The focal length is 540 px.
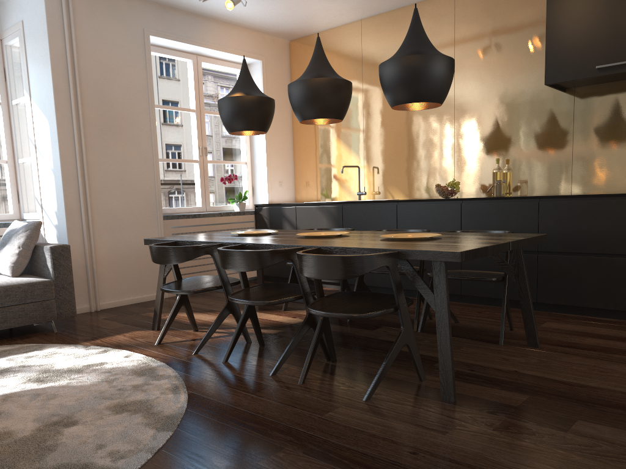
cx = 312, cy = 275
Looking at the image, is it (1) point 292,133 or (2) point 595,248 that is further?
(1) point 292,133

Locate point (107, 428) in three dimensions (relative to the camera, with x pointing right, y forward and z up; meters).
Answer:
(-0.85, 2.24, -0.64)

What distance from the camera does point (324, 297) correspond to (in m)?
2.88

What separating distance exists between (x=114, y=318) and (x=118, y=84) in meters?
2.11

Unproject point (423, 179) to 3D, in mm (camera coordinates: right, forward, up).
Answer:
(1123, 5470, 971)

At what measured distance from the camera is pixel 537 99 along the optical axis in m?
4.65

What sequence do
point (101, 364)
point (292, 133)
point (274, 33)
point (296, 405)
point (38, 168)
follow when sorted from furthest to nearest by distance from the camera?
point (292, 133)
point (274, 33)
point (38, 168)
point (101, 364)
point (296, 405)

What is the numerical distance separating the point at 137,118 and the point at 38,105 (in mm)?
820

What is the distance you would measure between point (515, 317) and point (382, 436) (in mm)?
2287

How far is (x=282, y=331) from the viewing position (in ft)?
12.5

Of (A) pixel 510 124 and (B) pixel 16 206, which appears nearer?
(A) pixel 510 124

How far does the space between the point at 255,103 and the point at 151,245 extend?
121cm

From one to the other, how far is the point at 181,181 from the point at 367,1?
159ft

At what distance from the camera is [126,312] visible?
15.4ft

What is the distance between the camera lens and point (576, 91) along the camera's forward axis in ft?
14.6

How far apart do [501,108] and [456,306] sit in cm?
188

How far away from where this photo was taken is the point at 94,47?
4.67 metres

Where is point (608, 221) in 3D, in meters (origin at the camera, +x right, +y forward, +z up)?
(2.06, 3.78, 0.37)

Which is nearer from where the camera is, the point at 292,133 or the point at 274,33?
the point at 274,33

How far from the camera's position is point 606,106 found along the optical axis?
4.32m

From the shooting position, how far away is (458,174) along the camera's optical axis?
5.22m

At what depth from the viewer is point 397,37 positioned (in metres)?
5.46

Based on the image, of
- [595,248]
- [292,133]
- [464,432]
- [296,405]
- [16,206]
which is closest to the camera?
[464,432]
